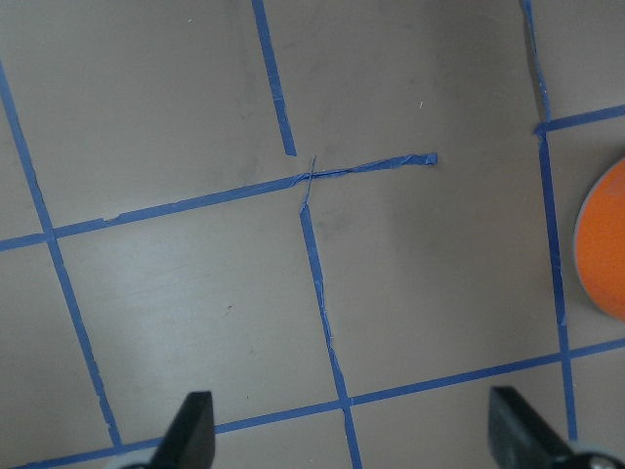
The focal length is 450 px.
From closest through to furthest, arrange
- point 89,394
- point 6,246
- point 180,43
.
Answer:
point 180,43, point 6,246, point 89,394

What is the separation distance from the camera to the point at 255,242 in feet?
1.432

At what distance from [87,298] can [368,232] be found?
0.923 feet

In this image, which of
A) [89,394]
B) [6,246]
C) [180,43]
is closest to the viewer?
[180,43]

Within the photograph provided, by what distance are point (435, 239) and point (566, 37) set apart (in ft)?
0.715

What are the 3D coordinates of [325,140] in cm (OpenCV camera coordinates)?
(1.1, -8.9, 42.1)

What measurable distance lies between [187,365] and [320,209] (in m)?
0.207

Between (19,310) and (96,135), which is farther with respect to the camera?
(19,310)

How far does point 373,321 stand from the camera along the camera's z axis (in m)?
0.453

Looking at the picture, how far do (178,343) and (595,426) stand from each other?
1.465ft

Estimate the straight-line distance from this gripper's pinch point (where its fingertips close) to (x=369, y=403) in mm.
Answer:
332

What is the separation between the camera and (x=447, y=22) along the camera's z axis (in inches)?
15.97

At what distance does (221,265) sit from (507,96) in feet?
1.024

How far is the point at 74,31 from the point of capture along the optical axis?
39.9 cm

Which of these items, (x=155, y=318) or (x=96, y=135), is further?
(x=155, y=318)

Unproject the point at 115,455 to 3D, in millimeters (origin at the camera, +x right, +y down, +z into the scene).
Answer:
(-207, 230, 472)

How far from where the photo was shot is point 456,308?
453 millimetres

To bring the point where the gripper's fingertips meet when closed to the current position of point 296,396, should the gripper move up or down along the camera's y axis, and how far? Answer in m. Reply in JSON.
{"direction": "down", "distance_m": 0.107}

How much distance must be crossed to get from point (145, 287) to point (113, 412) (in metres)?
0.139

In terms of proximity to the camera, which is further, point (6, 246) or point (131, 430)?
point (131, 430)

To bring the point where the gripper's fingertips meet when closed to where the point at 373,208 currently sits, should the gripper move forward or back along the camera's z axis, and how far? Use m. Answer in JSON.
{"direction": "forward", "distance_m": 0.273}

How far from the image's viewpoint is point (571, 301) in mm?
454

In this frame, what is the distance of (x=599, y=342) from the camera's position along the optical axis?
0.463 meters

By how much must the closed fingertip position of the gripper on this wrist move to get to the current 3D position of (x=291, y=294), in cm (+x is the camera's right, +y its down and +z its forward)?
(-3.4, 0.0, 28.6)

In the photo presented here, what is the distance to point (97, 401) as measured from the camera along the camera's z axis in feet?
1.512

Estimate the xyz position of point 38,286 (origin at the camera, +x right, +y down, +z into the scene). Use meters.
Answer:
(-0.267, 0.049, 0.439)

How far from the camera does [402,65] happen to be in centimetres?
41.1
